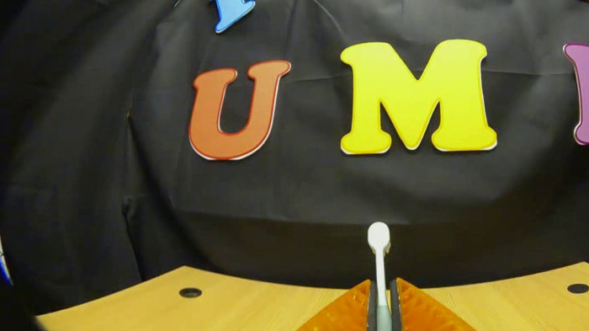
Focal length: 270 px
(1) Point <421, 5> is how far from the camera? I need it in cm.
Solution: 53.0 centimetres
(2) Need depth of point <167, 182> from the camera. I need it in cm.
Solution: 70.7 centimetres
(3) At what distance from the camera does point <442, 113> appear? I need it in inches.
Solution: 19.5 inches
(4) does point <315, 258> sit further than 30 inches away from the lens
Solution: Nope
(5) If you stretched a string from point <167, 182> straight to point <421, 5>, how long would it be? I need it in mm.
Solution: 865 millimetres
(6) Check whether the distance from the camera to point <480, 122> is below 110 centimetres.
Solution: Yep
